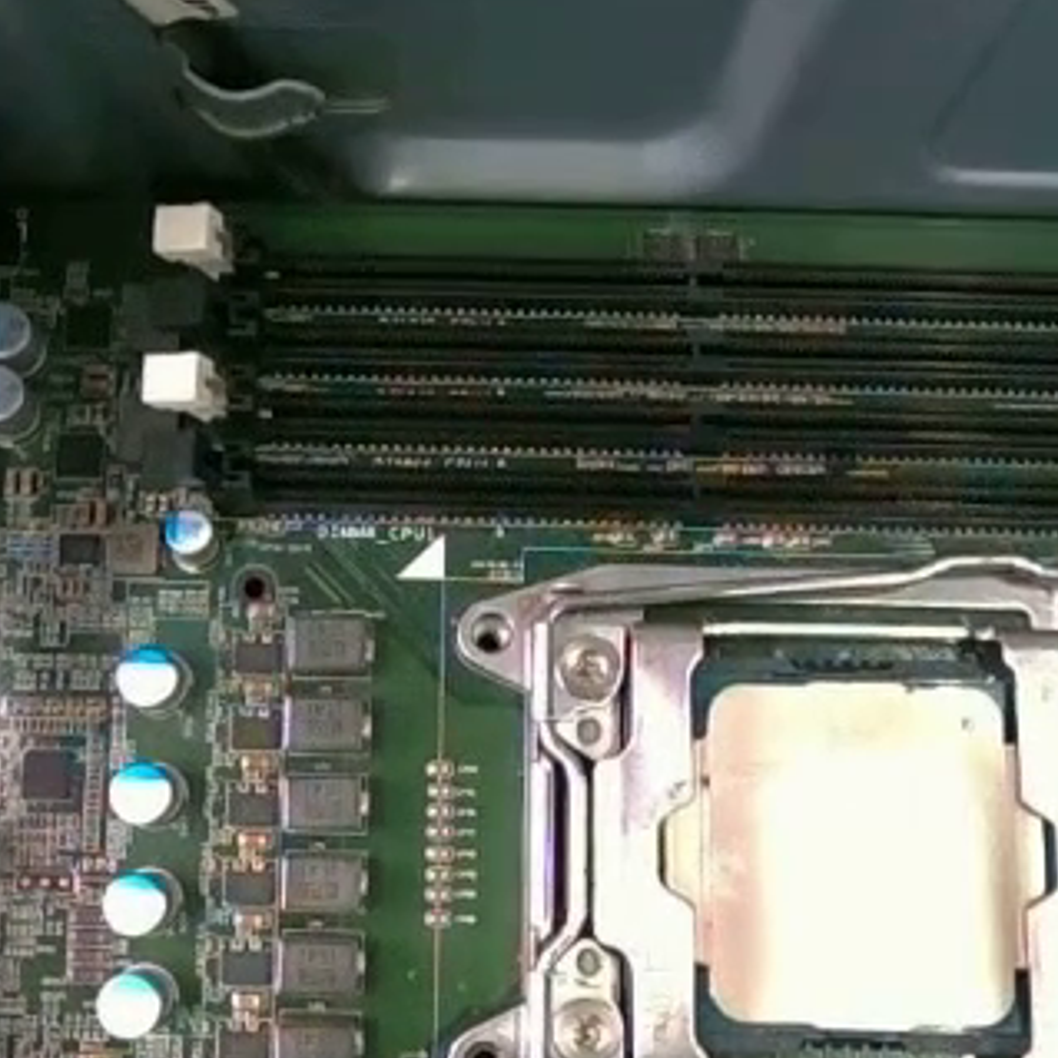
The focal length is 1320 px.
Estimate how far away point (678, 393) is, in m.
0.185
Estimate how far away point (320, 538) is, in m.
0.183
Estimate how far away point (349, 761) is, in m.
0.177
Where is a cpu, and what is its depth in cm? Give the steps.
Location: (854, 827)
Endpoints: (844, 681), (844, 1029)
Size in pixels = 1029 − 681 = 348 px
True size ≈ 4.4 cm
Depth = focal length × true size ÷ size in pixels = 1320 × 4.4 ÷ 348 = 16.7 cm
